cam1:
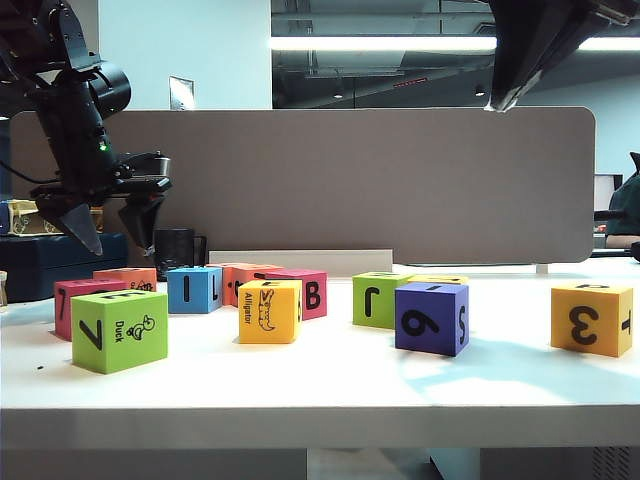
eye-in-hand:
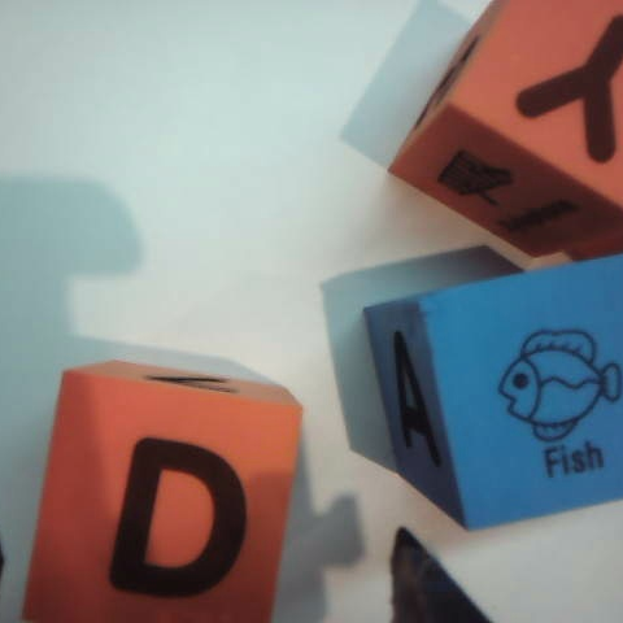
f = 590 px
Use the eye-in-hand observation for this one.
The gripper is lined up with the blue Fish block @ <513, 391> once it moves 63 mm to the right and 6 mm up.
